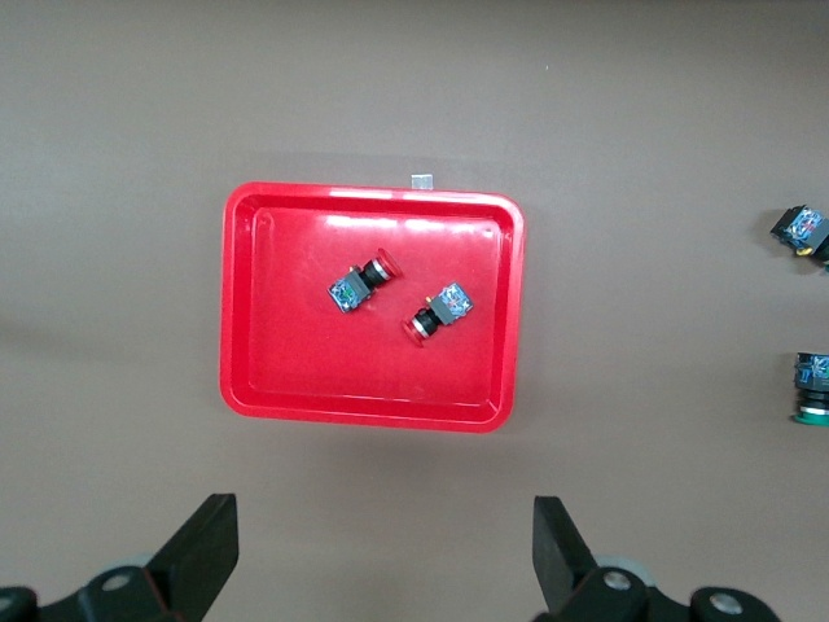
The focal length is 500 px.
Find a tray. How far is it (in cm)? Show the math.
Pixel: (301, 359)
Edges: (221, 299), (519, 314)
Span in the image = √((519 − 221)² + (314 − 299)²) = 298 px
True span ≈ 33.2 cm
Depth = focal length × true span / span in the image = 500 × 33.2 / 298 = 55.7 cm
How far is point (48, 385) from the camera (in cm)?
61.4
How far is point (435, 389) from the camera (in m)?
0.587
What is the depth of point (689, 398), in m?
0.573
